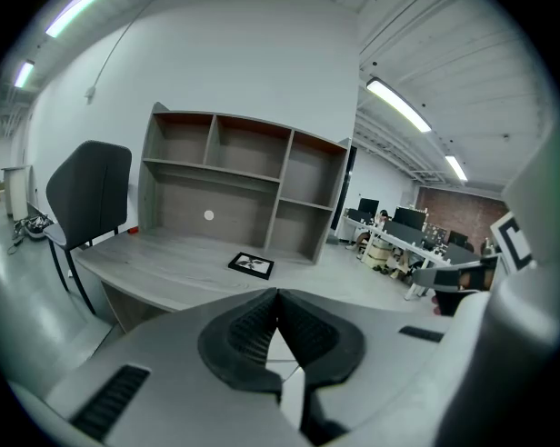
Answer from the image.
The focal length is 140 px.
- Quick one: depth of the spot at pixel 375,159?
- It's about 131 in away.
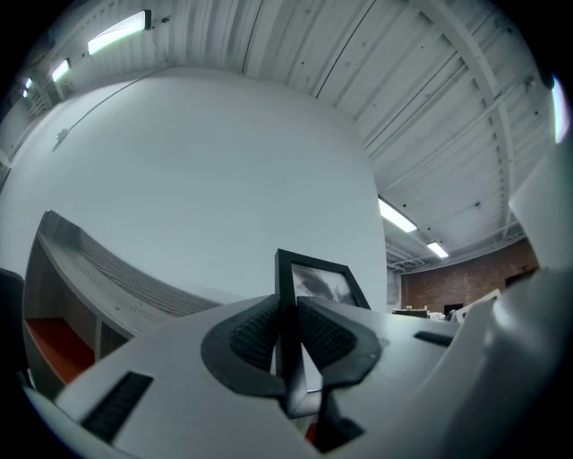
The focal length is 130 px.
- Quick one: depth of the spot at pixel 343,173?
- It's about 21 in away.
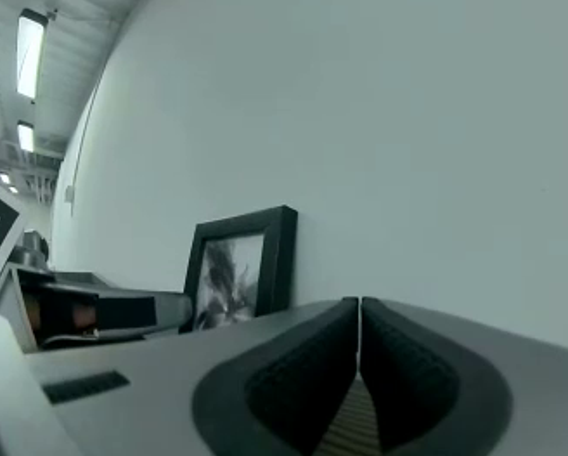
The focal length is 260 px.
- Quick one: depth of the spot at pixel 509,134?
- It's about 3 in away.
